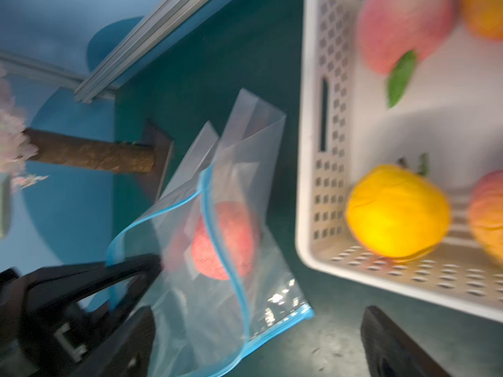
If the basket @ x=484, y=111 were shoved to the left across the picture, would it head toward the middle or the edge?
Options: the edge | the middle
the middle
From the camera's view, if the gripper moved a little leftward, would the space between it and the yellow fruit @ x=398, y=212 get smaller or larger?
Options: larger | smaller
larger
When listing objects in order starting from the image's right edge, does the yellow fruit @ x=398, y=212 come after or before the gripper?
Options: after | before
before
